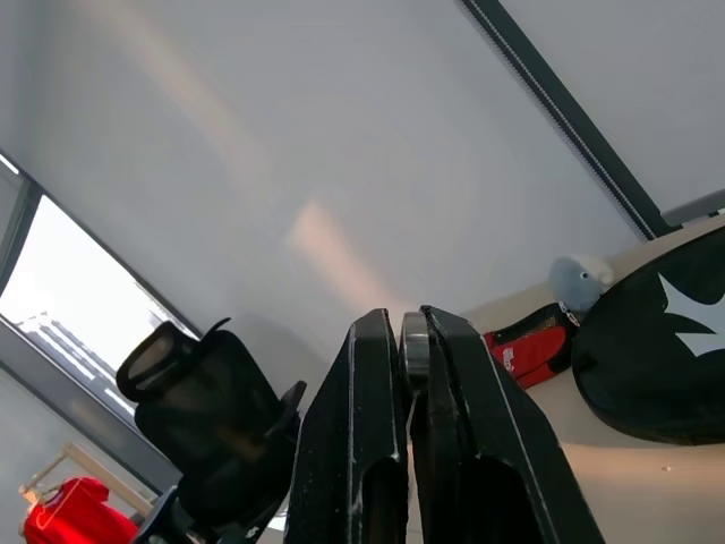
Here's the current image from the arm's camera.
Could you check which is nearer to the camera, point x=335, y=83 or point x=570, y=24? point x=570, y=24
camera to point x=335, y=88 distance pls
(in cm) 87.6 cm
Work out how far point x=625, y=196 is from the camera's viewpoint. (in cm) 71.2 cm
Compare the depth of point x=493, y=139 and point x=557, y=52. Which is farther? point x=493, y=139
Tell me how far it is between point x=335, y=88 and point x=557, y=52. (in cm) 40.3 cm
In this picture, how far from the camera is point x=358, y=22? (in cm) 79.1 cm
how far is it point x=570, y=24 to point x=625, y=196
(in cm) 27.7 cm
